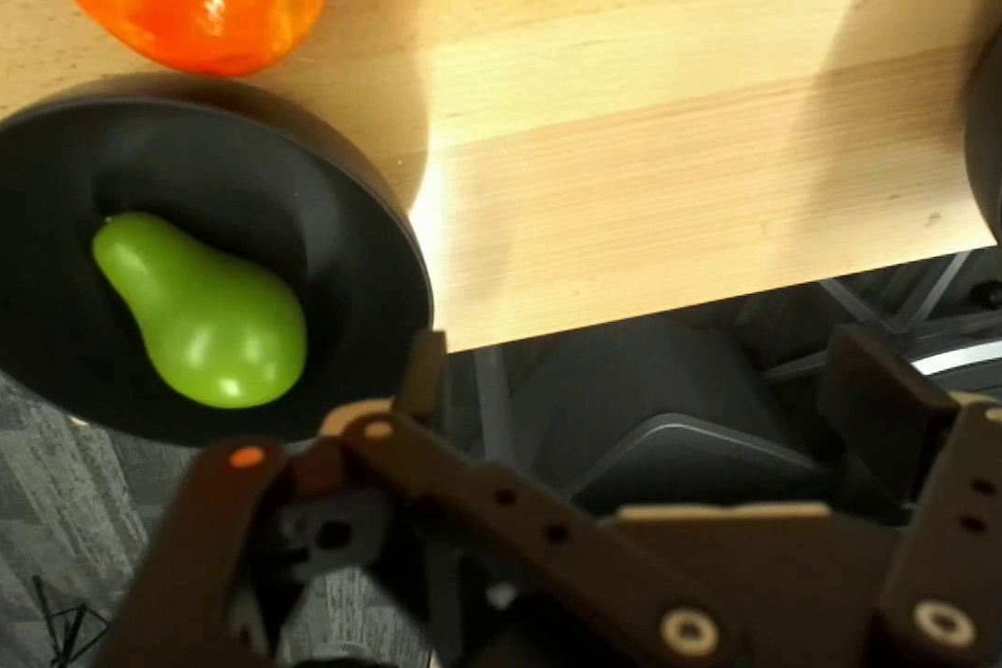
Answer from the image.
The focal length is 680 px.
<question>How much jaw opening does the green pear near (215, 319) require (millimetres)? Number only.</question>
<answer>53</answer>
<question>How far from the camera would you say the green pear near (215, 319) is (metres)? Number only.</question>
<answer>0.249</answer>
